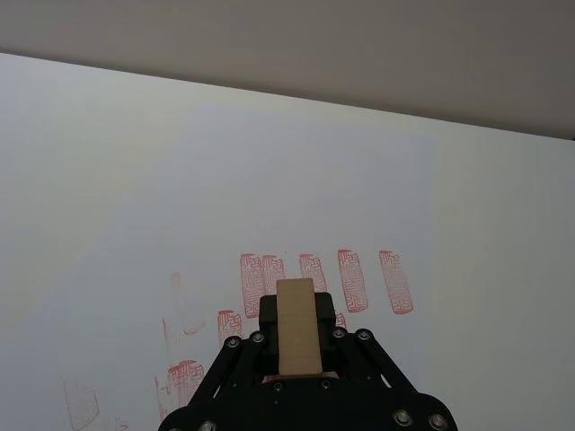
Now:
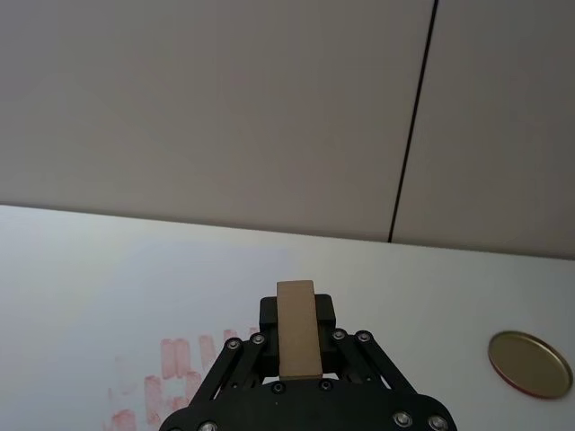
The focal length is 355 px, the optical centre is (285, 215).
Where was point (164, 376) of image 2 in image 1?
[247, 312]
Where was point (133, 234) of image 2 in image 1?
[194, 100]
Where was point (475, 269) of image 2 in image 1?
out of view
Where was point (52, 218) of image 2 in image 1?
[87, 74]
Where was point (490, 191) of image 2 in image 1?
out of view
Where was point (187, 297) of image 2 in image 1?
[275, 194]
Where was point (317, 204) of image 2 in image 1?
[485, 64]
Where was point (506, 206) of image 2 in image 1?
out of view
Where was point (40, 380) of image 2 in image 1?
[67, 294]
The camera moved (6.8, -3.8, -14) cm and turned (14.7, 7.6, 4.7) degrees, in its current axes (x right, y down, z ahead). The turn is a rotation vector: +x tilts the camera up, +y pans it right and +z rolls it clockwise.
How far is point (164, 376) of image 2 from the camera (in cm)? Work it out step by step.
Same point in image 1: (247, 312)
Lens distortion: small
With the camera's turn undone = (247, 312) rotated by (-14.7, -7.6, -4.7) degrees = (204, 429)
Shift in y = 429 - 376 = 53 px
Pixels from centre = 429 - 215 = 214 px
Depth = (focal length × move down - pixels from centre × move ahead) / shift = (355 × (-3.8) - 214 × (-14)) / 53 = (-1349 - (-2996)) / 53 = 1647 / 53 = 31.1 cm
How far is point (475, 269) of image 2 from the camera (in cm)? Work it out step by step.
Same point in image 1: out of view, so can't triangulate
Depth by eye ≈ 42.0 cm
